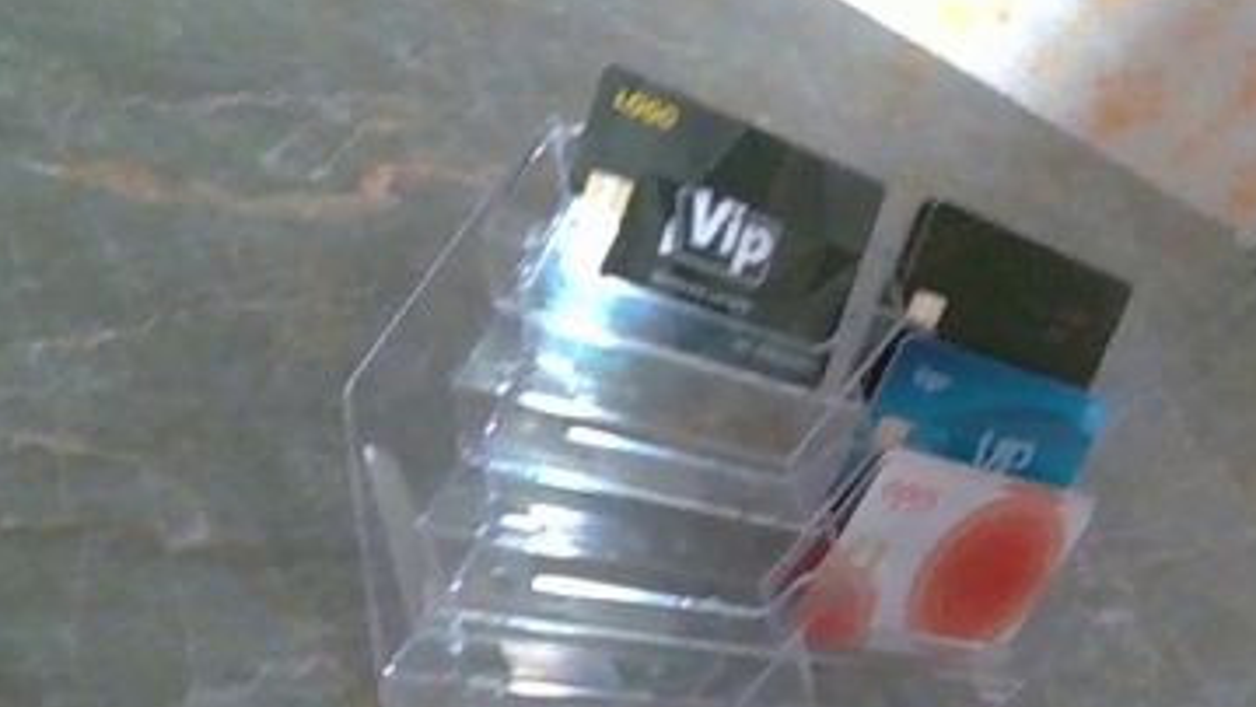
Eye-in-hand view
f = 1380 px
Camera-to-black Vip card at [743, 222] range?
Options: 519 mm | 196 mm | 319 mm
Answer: 319 mm
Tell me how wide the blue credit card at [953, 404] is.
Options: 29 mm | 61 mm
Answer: 29 mm
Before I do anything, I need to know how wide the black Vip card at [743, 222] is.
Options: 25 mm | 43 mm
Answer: 43 mm
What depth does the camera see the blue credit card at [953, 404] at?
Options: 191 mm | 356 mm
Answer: 356 mm
